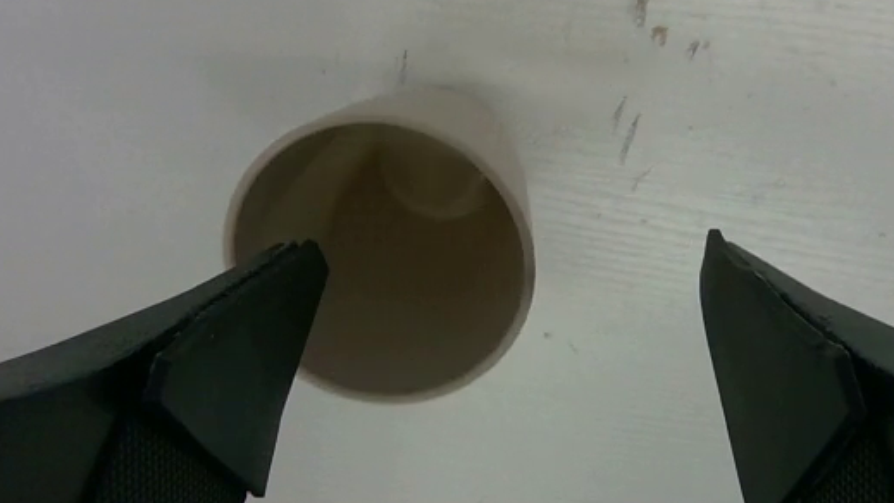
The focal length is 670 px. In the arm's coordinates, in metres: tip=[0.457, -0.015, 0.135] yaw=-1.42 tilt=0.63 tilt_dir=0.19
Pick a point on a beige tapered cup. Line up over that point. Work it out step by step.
Beige tapered cup: pixel (407, 185)
Going straight down, the gripper lands at: (521, 169)
Error right in the image ≈ -0.046 m
Error up in the image ≈ -0.007 m
Image right, in the arm's axes = (cos(yaw), sin(yaw)) = (cos(-1.42), sin(-1.42)) = (0.150, -0.989)
Image up, in the arm's axes = (-sin(yaw), cos(yaw)) = (0.989, 0.150)
Move = error right × image right + error up × image up = -0.046 × (0.150, -0.989) + (-0.007) × (0.989, 0.150) = (-0.014, 0.044) m
Target = tip + move = (0.457, -0.015) + (-0.014, 0.044) = (0.443, 0.029) m
Distance to move = √((-0.014)² + 0.044²) = 0.046 m
Lined up before moving (within 0.02 m)? 0.046 ≥ 0.02, so no
